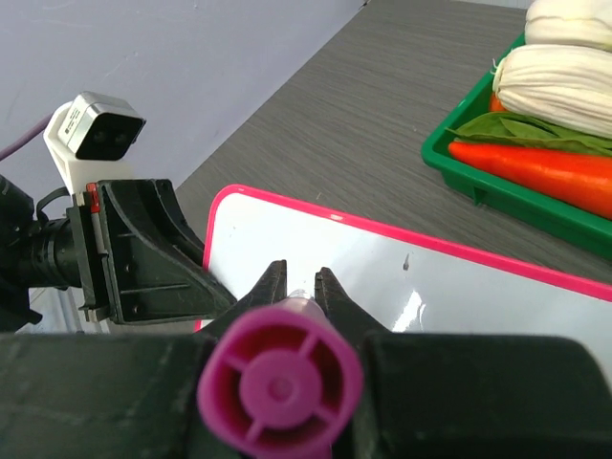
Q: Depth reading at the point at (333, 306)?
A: 3.9 inches
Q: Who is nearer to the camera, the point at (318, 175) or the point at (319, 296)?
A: The point at (319, 296)
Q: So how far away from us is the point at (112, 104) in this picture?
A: 10.3 inches
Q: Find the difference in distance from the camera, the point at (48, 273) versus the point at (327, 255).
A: 2.1 inches
